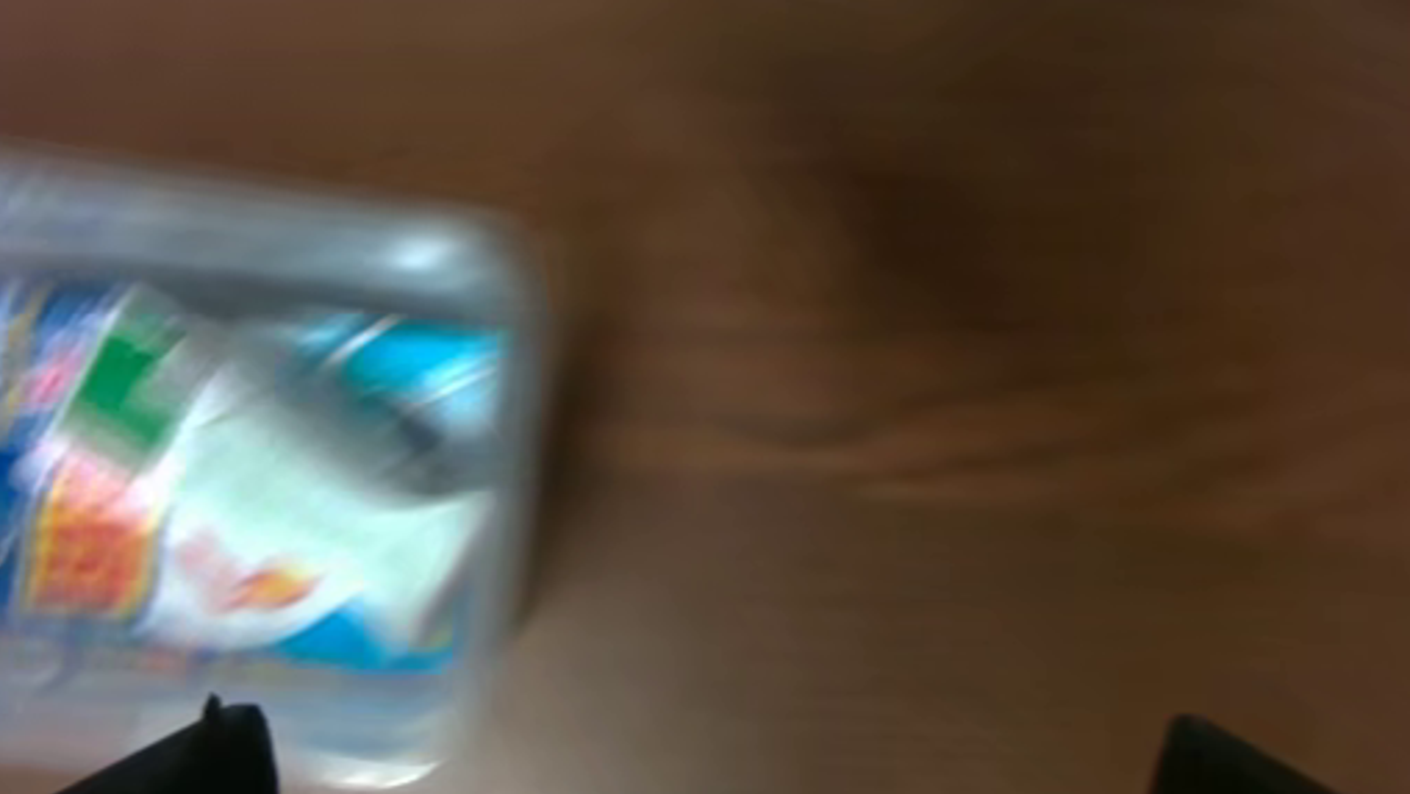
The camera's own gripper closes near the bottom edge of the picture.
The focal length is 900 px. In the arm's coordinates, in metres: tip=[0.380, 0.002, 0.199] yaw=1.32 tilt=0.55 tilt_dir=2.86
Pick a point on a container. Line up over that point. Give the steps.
Container: at (326, 273)
Spot straight below the gripper: (700, 632)
Error right in the picture ≈ -0.130 m
Error up in the picture ≈ 0.121 m
Picture right, in the arm's axes = (cos(yaw), sin(yaw)) = (cos(1.32), sin(1.32)) = (0.248, 0.969)
Picture up, in the arm's axes = (-sin(yaw), cos(yaw)) = (-0.969, 0.248)
Move = error right × picture right + error up × picture up = -0.130 × (0.248, 0.969) + 0.121 × (-0.969, 0.248) = (-0.149, -0.096) m
Target = tip + move = (0.380, 0.002) + (-0.149, -0.096) = (0.231, -0.094) m
Distance to move = √((-0.149)² + (-0.096)²) = 0.177 m
Lined up to begin with (within 0.02 m)? 0.177 ≥ 0.02, so no
